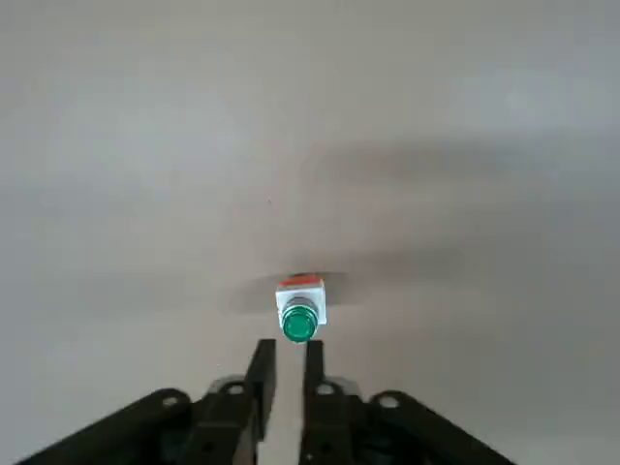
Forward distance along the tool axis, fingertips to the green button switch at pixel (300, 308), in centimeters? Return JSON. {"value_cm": 10.8}
